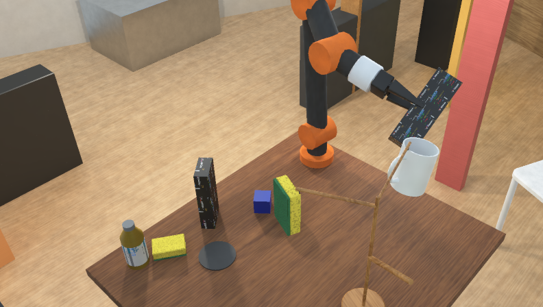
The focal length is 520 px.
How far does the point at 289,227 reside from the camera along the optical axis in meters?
1.096

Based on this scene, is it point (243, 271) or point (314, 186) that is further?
point (314, 186)

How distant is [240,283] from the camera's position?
1.336 meters

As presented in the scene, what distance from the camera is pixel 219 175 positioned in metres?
2.963

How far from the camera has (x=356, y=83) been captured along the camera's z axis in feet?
4.269

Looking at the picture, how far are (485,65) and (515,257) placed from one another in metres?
0.909

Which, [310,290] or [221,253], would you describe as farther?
[221,253]

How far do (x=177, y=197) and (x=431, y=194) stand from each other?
137.5 cm

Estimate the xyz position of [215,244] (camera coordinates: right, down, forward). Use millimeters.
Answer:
(-155, 253, 1438)

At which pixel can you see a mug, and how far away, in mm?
[414,166], 1109 mm

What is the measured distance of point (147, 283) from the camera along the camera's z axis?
1.345m

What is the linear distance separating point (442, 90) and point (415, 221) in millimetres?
428

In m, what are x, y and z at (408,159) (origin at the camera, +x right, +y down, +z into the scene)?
(0.293, 0.013, 1.111)

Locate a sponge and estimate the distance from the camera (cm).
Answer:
(286, 205), 105.7 cm

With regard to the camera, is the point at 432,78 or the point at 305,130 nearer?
the point at 432,78

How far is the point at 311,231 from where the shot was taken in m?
1.474

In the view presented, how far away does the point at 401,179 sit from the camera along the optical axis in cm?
113.9

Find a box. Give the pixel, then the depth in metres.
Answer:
[430,110], 1.241 metres

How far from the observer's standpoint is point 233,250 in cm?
142.0

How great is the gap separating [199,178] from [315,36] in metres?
0.482
